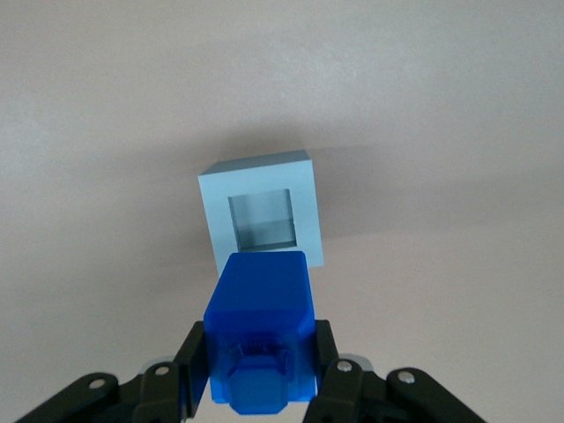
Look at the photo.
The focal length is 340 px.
Query: Quick one: depth of the spot at pixel (x=368, y=342)? Tell me briefly.
Result: Estimated at 40.5 centimetres.
Query: What is the true 3D distance from the spot at pixel (x=258, y=364) to the table @ (x=441, y=106)? Tell me briefly. Write 'None' for anything that's not in the picture.
Result: Looks like 30.6 centimetres.
Query: What depth does the camera see the spot at pixel (x=504, y=336) at? Tell me briefly.
Result: Maybe 40.5 centimetres.
